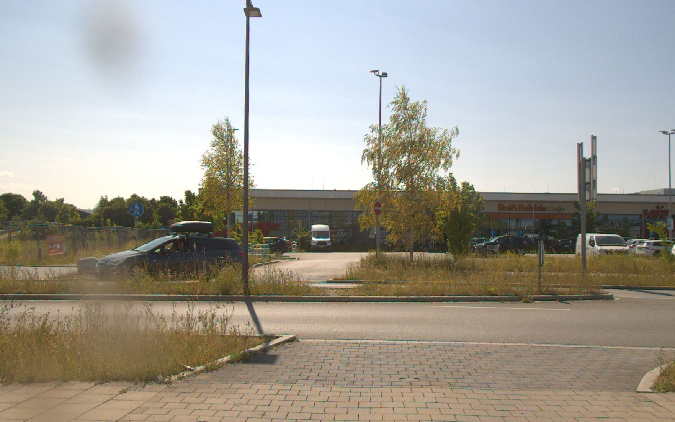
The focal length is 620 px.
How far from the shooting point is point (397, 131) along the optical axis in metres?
29.2

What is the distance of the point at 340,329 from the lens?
10.3 m

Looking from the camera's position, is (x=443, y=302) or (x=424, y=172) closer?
(x=443, y=302)

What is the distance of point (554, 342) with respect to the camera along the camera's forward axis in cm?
923

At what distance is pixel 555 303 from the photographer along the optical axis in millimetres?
13771

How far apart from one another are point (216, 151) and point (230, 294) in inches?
677

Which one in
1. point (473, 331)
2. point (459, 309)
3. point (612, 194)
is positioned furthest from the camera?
point (612, 194)

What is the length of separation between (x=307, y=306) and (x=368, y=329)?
275 cm

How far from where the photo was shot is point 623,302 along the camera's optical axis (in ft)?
46.3

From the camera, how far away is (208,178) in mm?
29800

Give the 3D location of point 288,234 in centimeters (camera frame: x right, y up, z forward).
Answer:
(-582, -262, 7383)

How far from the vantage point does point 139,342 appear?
7269mm

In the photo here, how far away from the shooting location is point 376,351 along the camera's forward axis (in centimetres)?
832

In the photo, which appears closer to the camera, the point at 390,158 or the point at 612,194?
the point at 390,158

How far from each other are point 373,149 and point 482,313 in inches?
715

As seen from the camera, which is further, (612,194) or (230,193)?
(612,194)

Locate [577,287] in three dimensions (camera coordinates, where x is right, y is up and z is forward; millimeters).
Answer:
(5987, -1804, 15408)

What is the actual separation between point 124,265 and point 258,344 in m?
10.4

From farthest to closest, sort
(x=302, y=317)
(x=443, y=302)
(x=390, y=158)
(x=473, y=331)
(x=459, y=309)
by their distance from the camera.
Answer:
1. (x=390, y=158)
2. (x=443, y=302)
3. (x=459, y=309)
4. (x=302, y=317)
5. (x=473, y=331)

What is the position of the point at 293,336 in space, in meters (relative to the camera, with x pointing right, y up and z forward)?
(-0.65, -1.75, 9.02)

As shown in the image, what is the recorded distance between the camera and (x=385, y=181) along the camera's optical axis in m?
29.1

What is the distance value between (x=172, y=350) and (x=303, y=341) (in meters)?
2.23

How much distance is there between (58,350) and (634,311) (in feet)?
35.1
